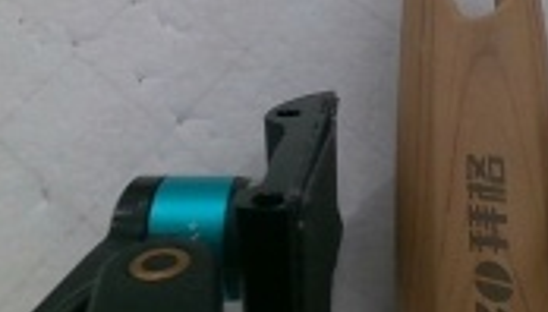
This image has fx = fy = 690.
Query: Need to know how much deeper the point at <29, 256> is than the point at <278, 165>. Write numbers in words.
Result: Four centimetres.
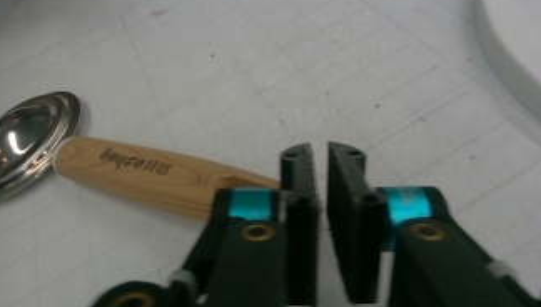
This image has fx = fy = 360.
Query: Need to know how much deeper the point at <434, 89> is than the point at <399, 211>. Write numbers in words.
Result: Eight centimetres.
